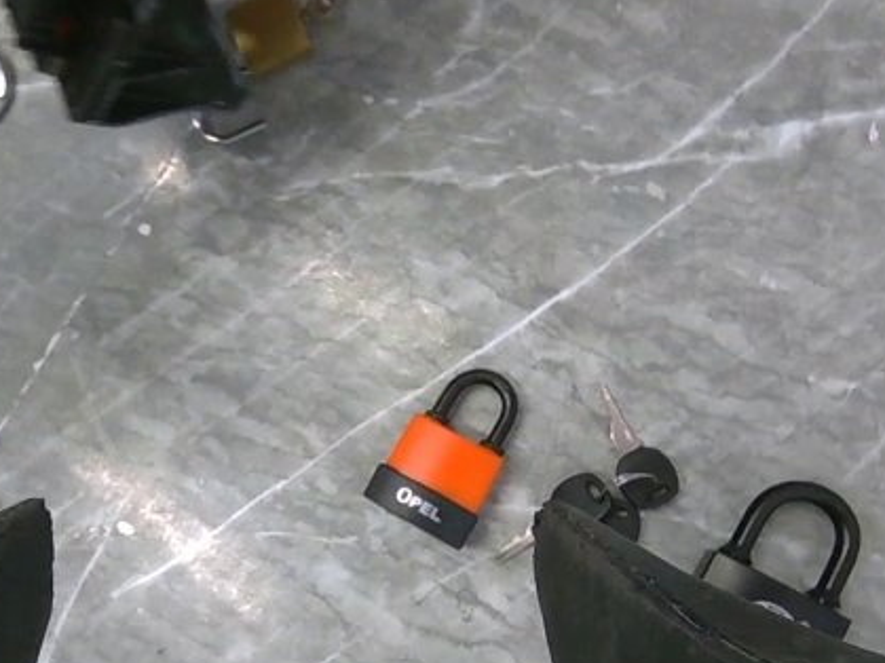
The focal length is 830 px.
**How long would the padlock located at 440,474 be if I held it up to a ruler?**
7.2 cm

**The padlock located at 440,474 width?**
4.1 cm

**Distance from the padlock located at 440,474 to the key located at 647,474?**
8.3 cm

